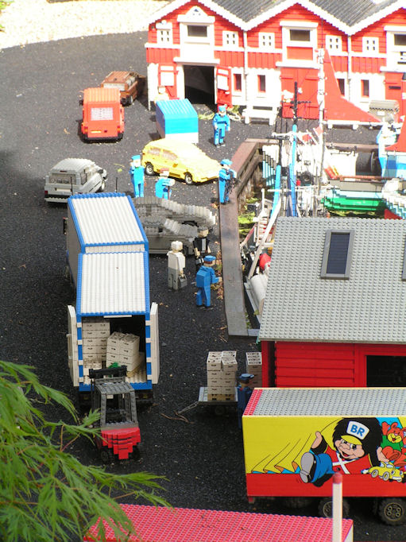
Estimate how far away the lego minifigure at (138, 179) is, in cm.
587.1
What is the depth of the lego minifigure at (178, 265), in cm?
527.2
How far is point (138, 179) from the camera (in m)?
5.860
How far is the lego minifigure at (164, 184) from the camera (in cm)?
577.2
